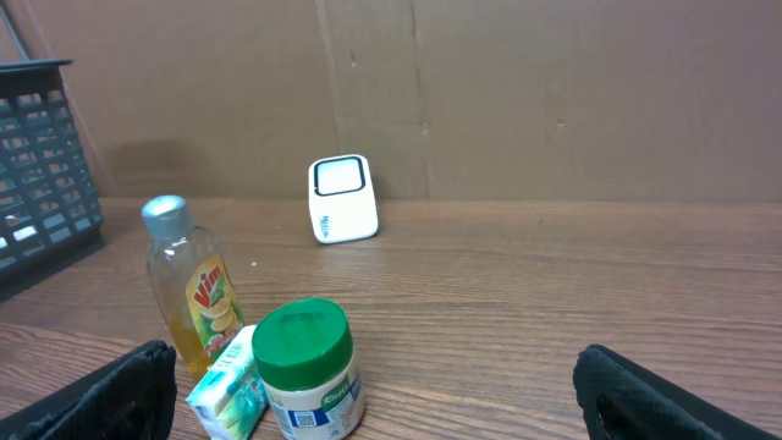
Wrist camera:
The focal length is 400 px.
To come in line with the gripper, the yellow bottle has to travel across the image to the right.
The vertical direction in the picture that takes the yellow bottle to the small code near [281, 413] is down.
To line up with the small code, the gripper should sidestep left.
